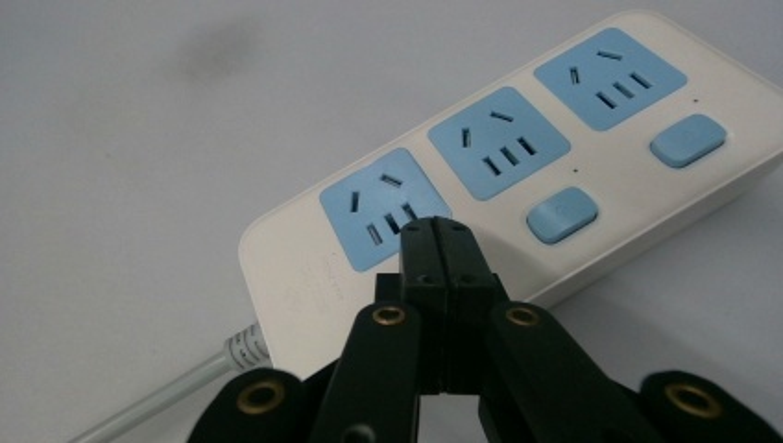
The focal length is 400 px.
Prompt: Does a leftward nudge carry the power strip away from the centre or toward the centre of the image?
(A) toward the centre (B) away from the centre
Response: (A) toward the centre

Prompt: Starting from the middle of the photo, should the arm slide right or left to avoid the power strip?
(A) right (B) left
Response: (B) left

